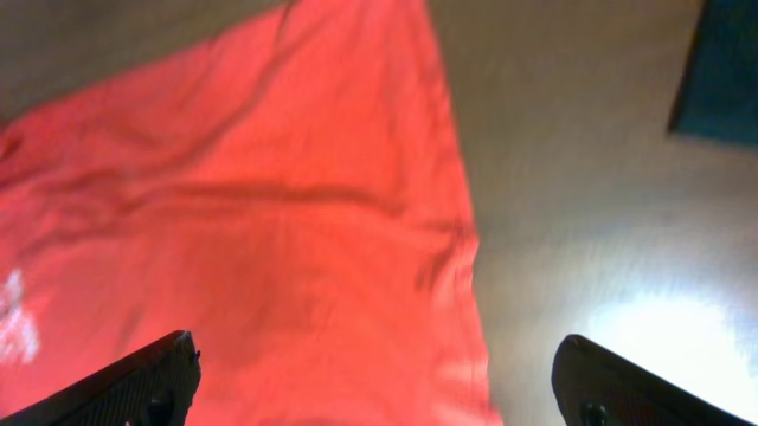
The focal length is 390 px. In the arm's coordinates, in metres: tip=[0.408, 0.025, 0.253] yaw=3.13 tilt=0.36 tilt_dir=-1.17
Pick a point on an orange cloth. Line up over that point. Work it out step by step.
Orange cloth: pixel (235, 206)
Spot straight below the gripper: (419, 221)
Gap right in the image ≈ -0.182 m
Gap up in the image ≈ 0.010 m
Image right, in the arm's axes = (cos(yaw), sin(yaw)) = (cos(3.13), sin(3.13)) = (-1.000, 0.012)
Image up, in the arm's axes = (-sin(yaw), cos(yaw)) = (-0.012, -1.000)
Move = gap right × image right + gap up × image up = -0.182 × (-1.000, 0.012) + 0.010 × (-0.012, -1.000) = (0.182, -0.012) m
New position = tip + move = (0.408, 0.025) + (0.182, -0.012) = (0.590, 0.013) m
Length of the move = √(0.182² + (-0.012)²) = 0.182 m
Lined up before moving (within 0.02 m)? 0.182 ≥ 0.02, so no
